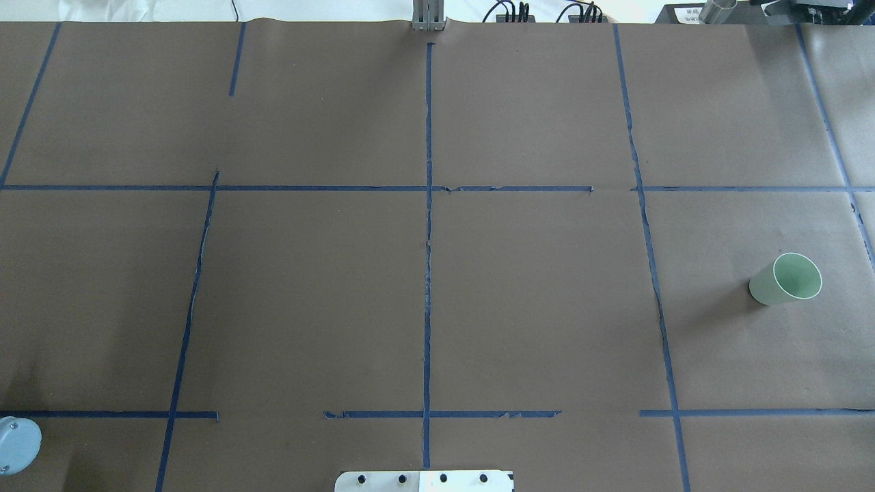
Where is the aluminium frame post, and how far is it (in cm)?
(427, 15), 98.8 cm
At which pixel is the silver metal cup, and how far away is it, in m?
(714, 11), 1.076 m
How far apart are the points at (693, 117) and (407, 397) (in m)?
0.774
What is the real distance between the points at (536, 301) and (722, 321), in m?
0.317
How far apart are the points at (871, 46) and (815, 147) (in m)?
0.316
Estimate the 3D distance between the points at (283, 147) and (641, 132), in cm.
70.3
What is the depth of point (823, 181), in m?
0.907
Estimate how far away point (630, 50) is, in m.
1.019
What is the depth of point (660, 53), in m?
1.018
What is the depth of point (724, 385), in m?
0.780
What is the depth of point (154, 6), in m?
1.189
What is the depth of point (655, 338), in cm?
80.0
